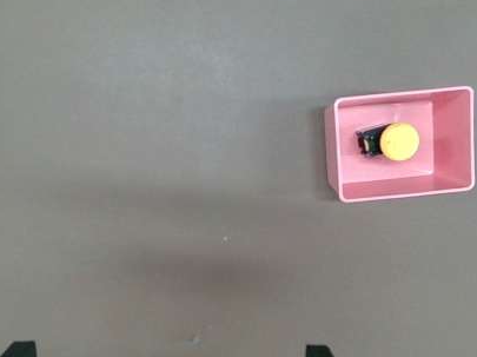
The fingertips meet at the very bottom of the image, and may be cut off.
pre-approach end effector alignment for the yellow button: right by 8.2 inches, then up by 3.0 inches
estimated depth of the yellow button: 18.0 inches
